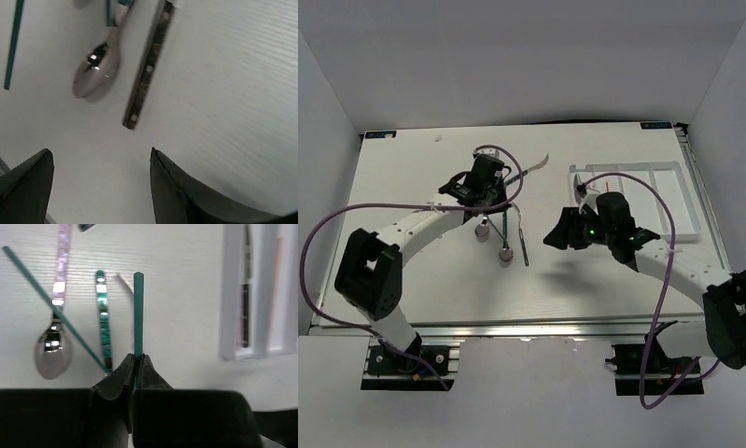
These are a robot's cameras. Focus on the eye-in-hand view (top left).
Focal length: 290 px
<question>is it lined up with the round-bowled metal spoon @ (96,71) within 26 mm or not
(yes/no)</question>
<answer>No</answer>
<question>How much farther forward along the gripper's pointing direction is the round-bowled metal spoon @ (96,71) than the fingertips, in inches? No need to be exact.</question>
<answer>Around 5 in forward.</answer>
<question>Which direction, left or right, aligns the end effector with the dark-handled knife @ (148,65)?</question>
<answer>Right, I think.</answer>
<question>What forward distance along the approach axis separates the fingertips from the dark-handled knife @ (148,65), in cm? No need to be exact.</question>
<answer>12 cm along the approach axis.</answer>
